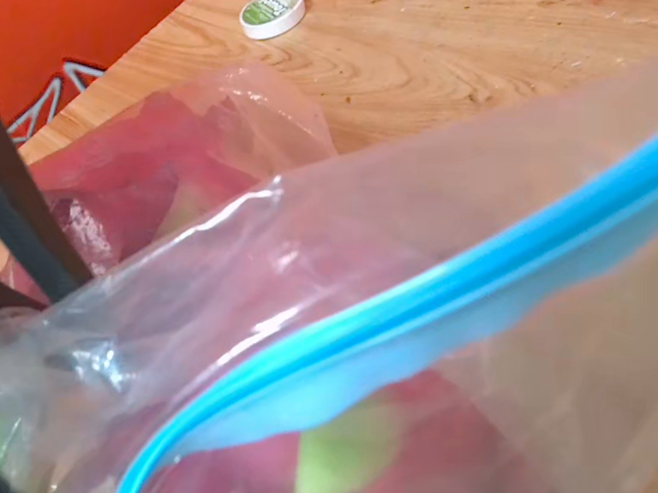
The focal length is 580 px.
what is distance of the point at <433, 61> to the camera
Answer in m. Approximately 0.369 m
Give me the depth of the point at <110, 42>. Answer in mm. Approximately 518 mm
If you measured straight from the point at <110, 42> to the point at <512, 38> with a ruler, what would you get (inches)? Approximately 13.4 in
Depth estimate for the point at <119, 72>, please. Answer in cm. Approximately 46.1 cm
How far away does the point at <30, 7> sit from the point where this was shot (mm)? Approximately 444 mm
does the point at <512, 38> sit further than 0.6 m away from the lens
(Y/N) N
